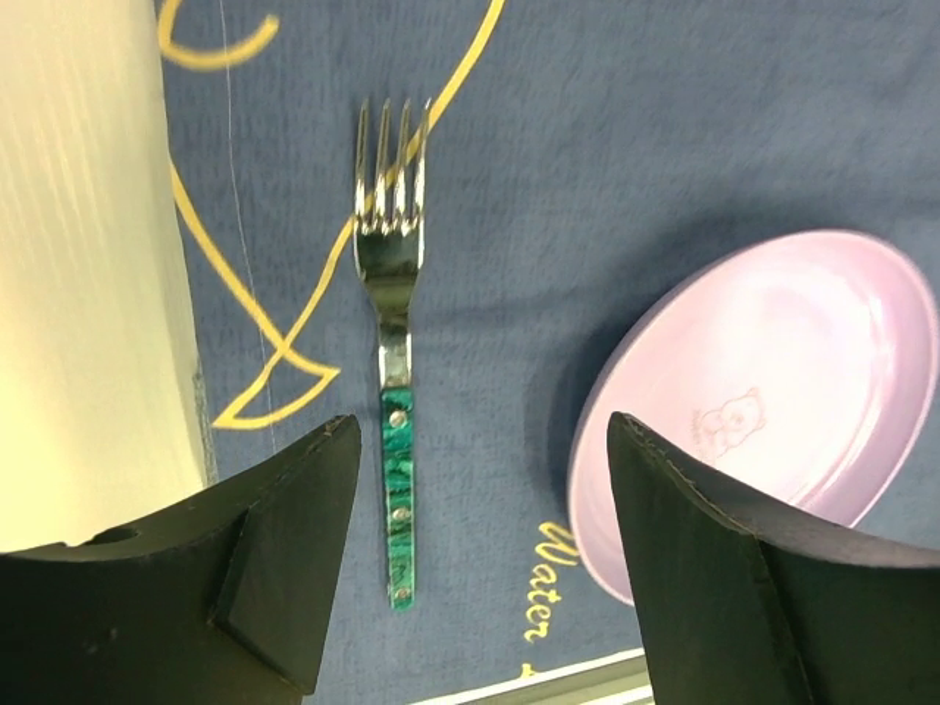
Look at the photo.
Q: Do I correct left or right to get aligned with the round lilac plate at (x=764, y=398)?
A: Right, I think.
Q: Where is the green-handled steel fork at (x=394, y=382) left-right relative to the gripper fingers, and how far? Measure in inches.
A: It's 1.3 inches left.
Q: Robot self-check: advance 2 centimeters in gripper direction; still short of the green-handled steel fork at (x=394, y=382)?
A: Yes.
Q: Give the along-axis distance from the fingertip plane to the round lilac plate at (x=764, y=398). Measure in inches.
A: About 3.3 inches.
